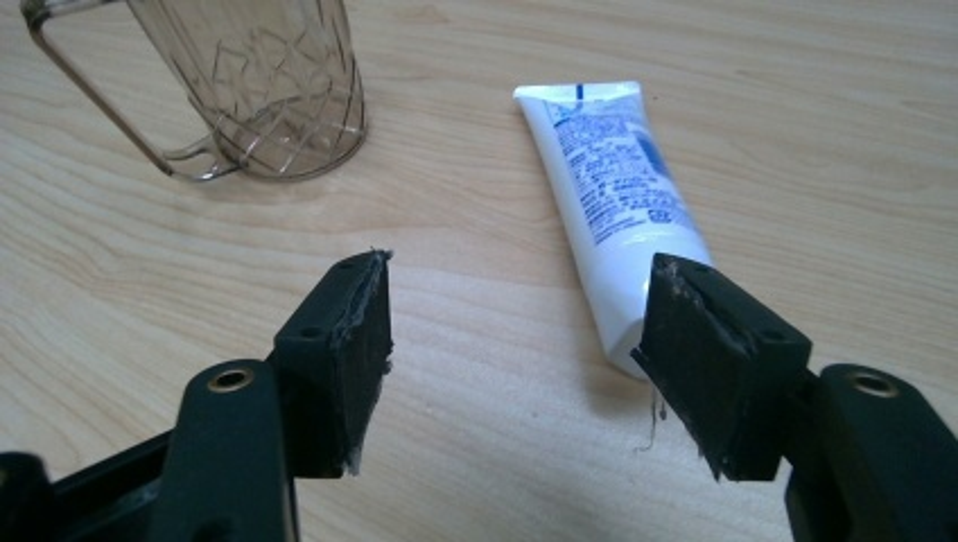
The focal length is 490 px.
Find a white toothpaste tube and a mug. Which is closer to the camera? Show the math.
White toothpaste tube: at (626, 220), depth ≈ 15.0 cm
Mug: at (258, 57), depth ≈ 17.9 cm
Compare the depths: 15.0 < 17.9
Closer to the camera: white toothpaste tube
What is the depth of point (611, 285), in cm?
14.2
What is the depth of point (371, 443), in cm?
15.1
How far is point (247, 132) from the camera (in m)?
0.202
